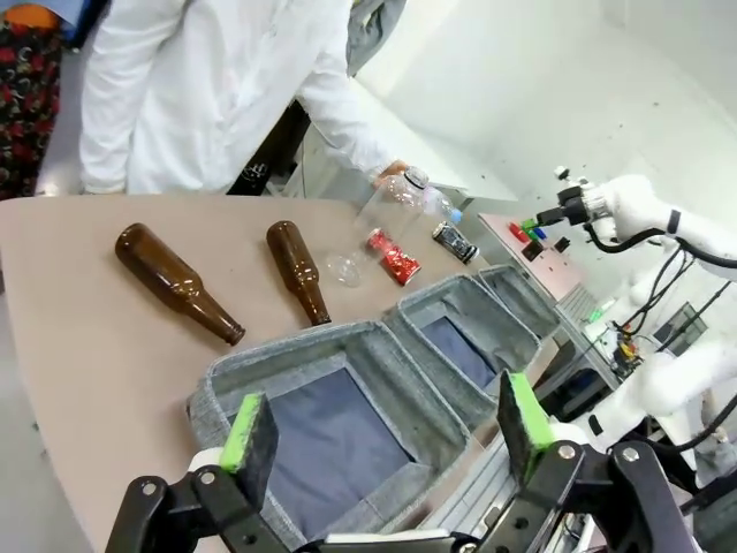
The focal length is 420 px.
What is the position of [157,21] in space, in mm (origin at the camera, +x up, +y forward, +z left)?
(350, 430, 284)

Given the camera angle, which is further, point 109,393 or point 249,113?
point 249,113

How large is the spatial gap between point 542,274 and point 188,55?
204.6cm

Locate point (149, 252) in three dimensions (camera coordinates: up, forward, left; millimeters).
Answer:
(35, 445, 259)

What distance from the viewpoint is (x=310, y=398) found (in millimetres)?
503

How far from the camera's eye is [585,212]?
35.24 inches

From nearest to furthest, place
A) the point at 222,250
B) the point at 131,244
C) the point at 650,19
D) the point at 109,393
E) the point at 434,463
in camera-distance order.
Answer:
the point at 109,393 → the point at 131,244 → the point at 434,463 → the point at 222,250 → the point at 650,19

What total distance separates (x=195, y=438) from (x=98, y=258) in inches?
9.99

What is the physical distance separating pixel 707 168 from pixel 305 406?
13.539ft

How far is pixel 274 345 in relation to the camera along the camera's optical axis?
16.70 inches

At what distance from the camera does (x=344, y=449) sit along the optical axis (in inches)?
18.88

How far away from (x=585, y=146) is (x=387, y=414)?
3.84m

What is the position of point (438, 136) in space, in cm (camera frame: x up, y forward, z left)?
(110.9, 301.2, -52.5)

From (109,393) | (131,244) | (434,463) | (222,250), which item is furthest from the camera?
(222,250)

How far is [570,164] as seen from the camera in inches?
140.89

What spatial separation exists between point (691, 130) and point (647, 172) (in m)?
0.64

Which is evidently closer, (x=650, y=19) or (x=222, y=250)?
(x=222, y=250)

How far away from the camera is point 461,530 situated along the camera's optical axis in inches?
25.12

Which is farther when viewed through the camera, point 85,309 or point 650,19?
point 650,19

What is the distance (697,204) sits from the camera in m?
2.95

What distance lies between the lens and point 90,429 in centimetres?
31.6

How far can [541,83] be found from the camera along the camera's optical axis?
3364 mm

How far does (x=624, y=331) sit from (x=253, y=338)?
2088mm
